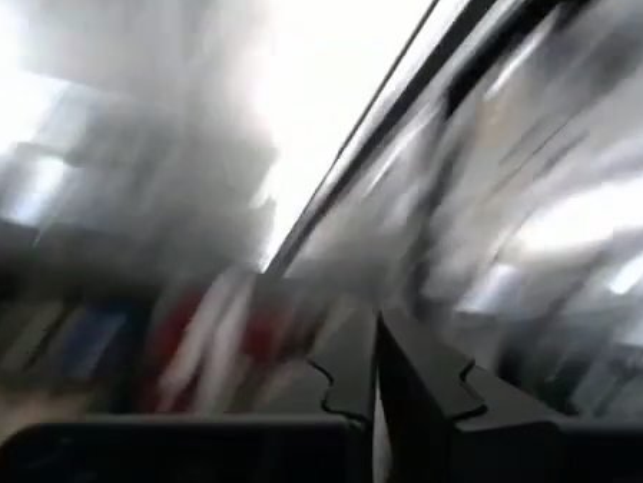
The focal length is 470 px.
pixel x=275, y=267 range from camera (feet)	6.6
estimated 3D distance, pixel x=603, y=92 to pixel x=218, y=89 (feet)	3.7
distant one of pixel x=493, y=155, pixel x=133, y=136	pixel x=133, y=136
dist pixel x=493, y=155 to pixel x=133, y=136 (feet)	4.5
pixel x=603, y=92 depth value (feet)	3.5
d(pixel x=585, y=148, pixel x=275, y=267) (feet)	4.2
